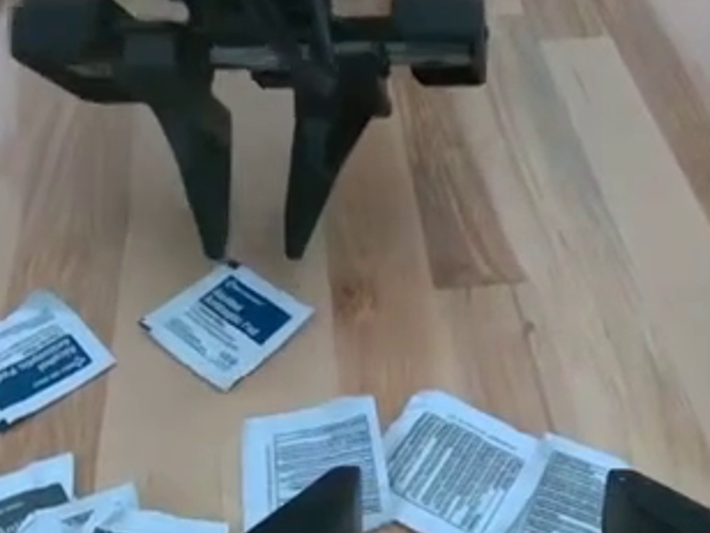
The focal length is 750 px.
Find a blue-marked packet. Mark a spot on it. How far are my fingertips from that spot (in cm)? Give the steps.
Where the fingertips would meet: at (486, 498), depth ≈ 10.9 cm
Blue-marked packet: at (231, 319), depth ≈ 30.1 cm
Forward = object depth - fingertip depth = 30.1 - 10.9 = 19.2 cm
Right of the fingertips ≈ -8.4 cm
Down from the fingertips ≈ -3.9 cm
Distance = √(forward² + right² + down²) = √(19.2² + (-8.4)² + (-3.9)²) = 21.3 cm
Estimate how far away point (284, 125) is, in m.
0.38
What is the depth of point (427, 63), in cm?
28.7
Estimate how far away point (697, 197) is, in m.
0.35
